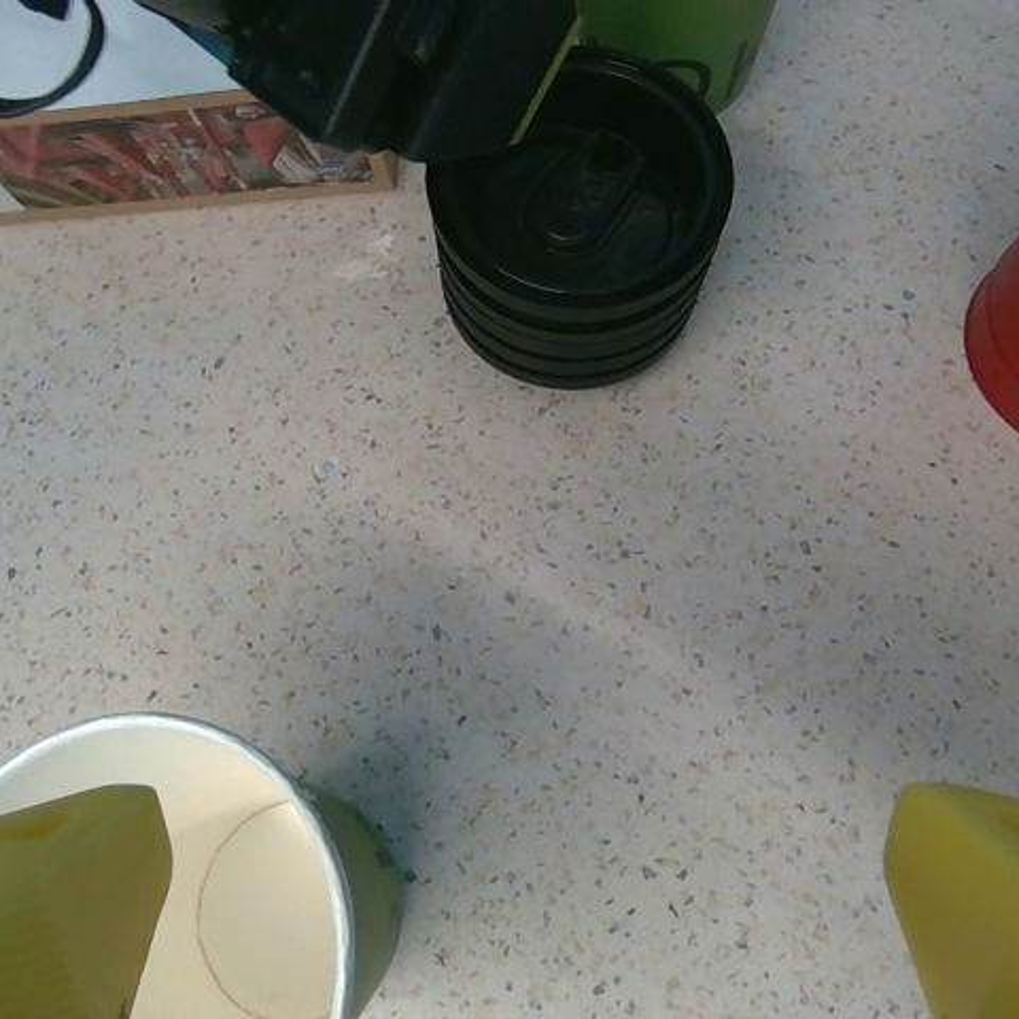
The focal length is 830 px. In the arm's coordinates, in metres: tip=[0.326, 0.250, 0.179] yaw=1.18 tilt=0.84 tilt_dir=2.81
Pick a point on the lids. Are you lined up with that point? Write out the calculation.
Lids: pixel (578, 213)
Spot straight below the gripper: (562, 838)
Error right in the picture: about 0.012 m
Error up in the picture: about 0.181 m
Picture right, in the arm's axes = (cos(yaw), sin(yaw)) = (cos(1.18), sin(1.18)) = (0.381, 0.925)
Picture up, in the arm's axes = (-sin(yaw), cos(yaw)) = (-0.925, 0.381)
Move = error right * picture right + error up * picture up = 0.012 * (0.381, 0.925) + 0.181 * (-0.925, 0.381) = (-0.163, 0.080) m
Target = tip + move = (0.326, 0.250) + (-0.163, 0.080) = (0.163, 0.330) m
Distance to move = sqrt((-0.163)^2 + 0.080^2) = 0.182 m
Lined up (within 0.02 m)? 0.182 >= 0.02, so no
